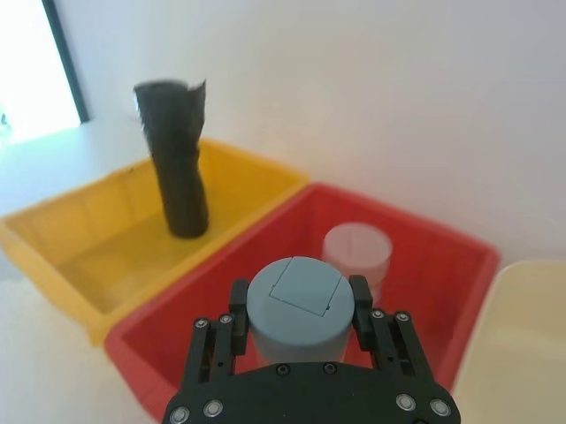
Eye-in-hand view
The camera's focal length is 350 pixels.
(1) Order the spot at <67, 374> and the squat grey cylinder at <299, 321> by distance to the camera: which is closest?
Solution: The squat grey cylinder at <299, 321>.
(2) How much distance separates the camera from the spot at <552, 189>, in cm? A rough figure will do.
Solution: 30 cm.
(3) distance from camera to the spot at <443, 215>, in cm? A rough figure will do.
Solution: 37 cm.
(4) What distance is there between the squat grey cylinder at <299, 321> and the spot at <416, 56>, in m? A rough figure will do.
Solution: 0.28 m.
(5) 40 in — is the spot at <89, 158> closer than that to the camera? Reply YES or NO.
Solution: YES.
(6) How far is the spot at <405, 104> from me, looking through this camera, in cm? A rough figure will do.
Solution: 34 cm.
